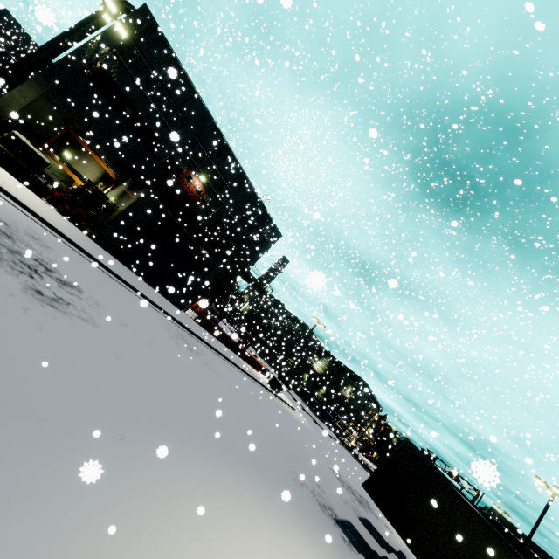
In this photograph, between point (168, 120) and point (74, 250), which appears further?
point (168, 120)

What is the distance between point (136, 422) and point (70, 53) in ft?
86.7

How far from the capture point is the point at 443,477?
11.1 metres

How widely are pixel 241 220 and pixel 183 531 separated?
30840mm

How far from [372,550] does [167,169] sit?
29966 millimetres

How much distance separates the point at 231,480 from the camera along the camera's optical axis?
7.54 m

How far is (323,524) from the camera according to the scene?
1037 centimetres

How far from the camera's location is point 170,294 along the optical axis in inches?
912

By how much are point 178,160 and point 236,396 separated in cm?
2247

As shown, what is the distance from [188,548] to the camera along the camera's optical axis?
4547mm

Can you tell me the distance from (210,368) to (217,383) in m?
1.74

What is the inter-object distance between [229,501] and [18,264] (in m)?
8.55

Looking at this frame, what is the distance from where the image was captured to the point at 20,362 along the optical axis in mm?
4949

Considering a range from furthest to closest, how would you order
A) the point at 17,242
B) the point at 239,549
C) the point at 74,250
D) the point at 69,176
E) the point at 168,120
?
the point at 168,120 → the point at 69,176 → the point at 74,250 → the point at 17,242 → the point at 239,549

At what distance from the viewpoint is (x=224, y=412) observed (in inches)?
467

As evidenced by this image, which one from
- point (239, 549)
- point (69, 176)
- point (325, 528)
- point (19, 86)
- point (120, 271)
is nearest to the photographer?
point (239, 549)

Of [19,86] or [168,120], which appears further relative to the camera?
[168,120]

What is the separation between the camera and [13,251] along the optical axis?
27.5 ft

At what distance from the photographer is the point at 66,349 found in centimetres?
639

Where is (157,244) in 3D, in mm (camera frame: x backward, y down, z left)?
(-21281, -2693, 9277)

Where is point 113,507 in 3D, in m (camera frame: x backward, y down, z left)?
(-4.08, 3.32, 2.43)

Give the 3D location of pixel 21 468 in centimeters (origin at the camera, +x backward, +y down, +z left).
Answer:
(-351, 237, 324)

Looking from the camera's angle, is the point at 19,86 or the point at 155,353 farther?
the point at 19,86
